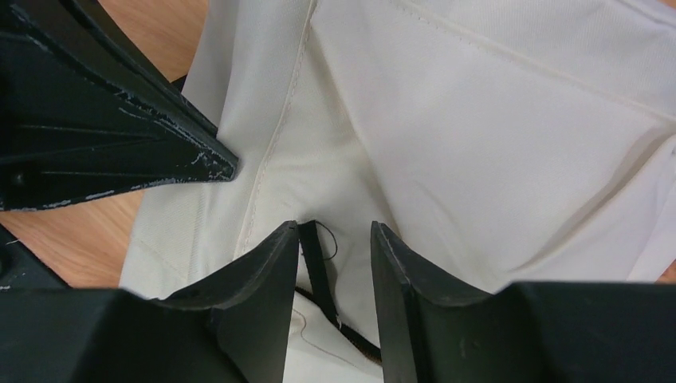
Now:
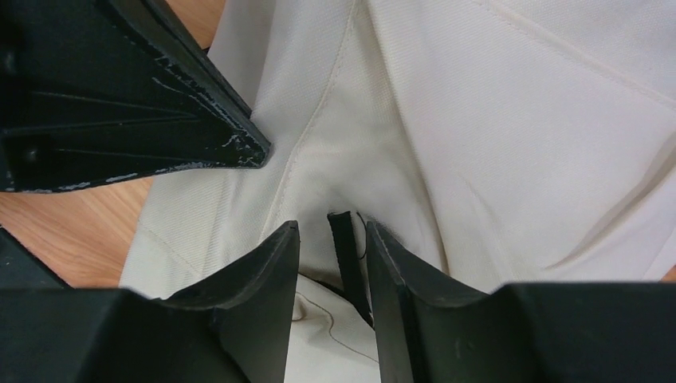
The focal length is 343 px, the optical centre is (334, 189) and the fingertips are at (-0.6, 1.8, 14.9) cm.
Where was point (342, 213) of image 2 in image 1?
[308, 222]
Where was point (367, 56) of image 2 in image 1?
[320, 76]
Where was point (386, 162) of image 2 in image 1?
[346, 173]
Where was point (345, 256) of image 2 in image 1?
[313, 262]
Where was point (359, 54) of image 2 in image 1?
[311, 75]
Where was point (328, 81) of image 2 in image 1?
[284, 101]
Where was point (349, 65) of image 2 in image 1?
[303, 85]
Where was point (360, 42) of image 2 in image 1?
[312, 64]
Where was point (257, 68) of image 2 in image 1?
[224, 91]
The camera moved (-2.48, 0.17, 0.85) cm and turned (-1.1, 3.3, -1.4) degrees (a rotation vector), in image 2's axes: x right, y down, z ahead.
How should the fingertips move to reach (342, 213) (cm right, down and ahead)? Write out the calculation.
Same point in image 1: (308, 222)
Lens distortion: small
Without the rotation = (308, 222) rotated by (1.1, -3.3, 1.4) degrees = (287, 215)
Parallax in x = 287 − 342 = -55 px
Pixels from centre = 287 − 334 = -47 px
Depth = (focal length × move right − pixels from centre × move ahead) ÷ parallax = (343 × (-2.48) − (-47) × 0.85) ÷ (-55) = (-850.64 − (-39.95)) ÷ (-55) = -810.69 ÷ (-55) = 14.7 cm
Right of the camera = (x − centre x) × depth ÷ focal length = (342 − 334) × 14.7 ÷ 343 = 0.3 cm
Down from the camera = (y − centre y) × depth ÷ focal length = (213 − 189) × 14.7 ÷ 343 = 1.0 cm
From the fingertips = (right, down, depth) − fingertips = (0.3, 1.0, 14.7) − (-0.6, 1.8, 14.9) = (0.9, -0.8, -0.2) cm
Is that point where the fingertips would close? yes
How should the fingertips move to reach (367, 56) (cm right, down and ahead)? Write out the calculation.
Same point in image 1: (320, 76)
Lens distortion: small
Without the rotation = (320, 76) rotated by (1.1, -3.3, 1.4) degrees = (303, 68)
Parallax in x = 303 − 367 = -64 px
Pixels from centre = 303 − 334 = -31 px
Depth = (focal length × move right − pixels from centre × move ahead) ÷ parallax = (343 × (-2.48) − (-31) × 0.85) ÷ (-64) = (-850.64 − (-26.35)) ÷ (-64) = -824.29 ÷ (-64) = 12.9 cm
Right of the camera = (x − centre x) × depth ÷ focal length = (367 − 334) × 12.9 ÷ 343 = 1.2 cm
Down from the camera = (y − centre y) × depth ÷ focal length = (56 − 189) × 12.9 ÷ 343 = -5.0 cm
From the fingertips = (right, down, depth) − fingertips = (1.2, -5.0, 12.9) − (-0.6, 1.8, 14.9) = (1.8, -6.8, -2.0) cm
Is that point where the fingertips would close? no
